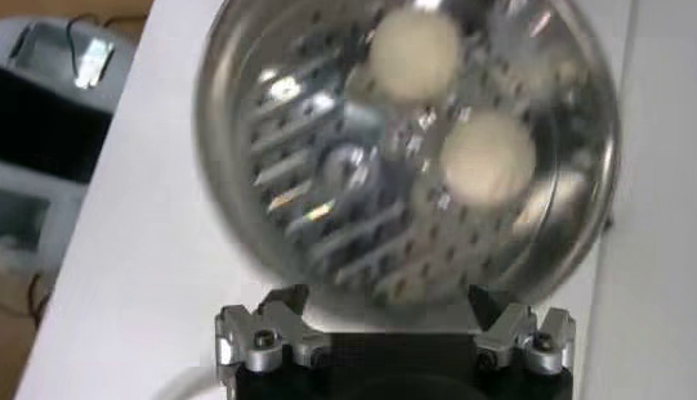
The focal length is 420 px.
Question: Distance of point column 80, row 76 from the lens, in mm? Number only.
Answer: 1041

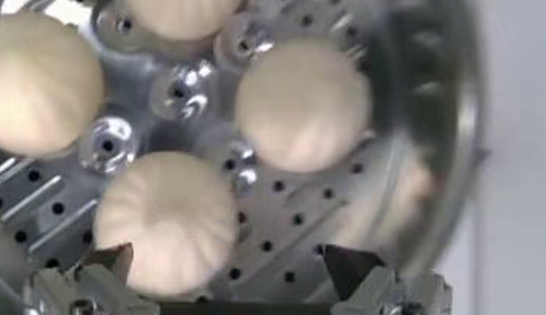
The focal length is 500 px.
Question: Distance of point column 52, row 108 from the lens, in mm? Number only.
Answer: 232

